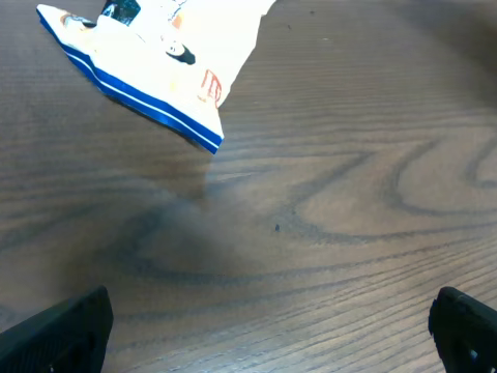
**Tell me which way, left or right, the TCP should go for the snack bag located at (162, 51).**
Should be left.

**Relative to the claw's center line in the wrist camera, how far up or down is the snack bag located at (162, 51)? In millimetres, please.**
Should be 58 mm up.

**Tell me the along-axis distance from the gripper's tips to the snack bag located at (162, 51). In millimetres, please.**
The snack bag located at (162, 51) is 131 mm ahead.

